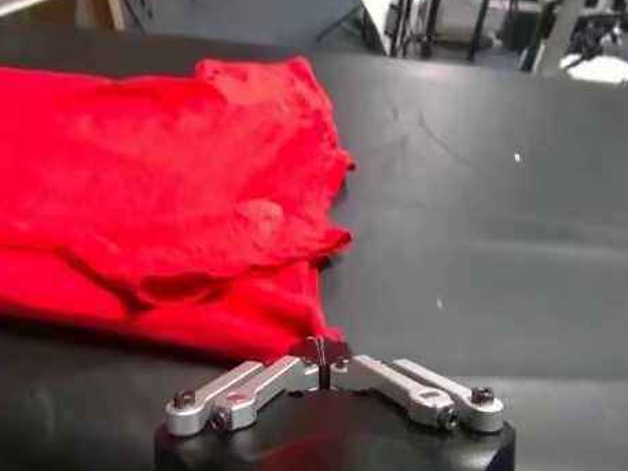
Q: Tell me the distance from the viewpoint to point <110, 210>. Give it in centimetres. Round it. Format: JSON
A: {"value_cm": 31}
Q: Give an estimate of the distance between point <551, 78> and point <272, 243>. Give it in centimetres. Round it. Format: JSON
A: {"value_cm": 52}
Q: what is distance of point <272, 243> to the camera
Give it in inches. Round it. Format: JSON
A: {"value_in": 11}
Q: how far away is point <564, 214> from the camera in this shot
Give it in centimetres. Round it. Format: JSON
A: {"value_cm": 38}
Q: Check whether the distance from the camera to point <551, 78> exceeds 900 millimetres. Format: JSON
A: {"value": false}
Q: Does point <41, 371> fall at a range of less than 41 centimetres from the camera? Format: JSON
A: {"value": true}
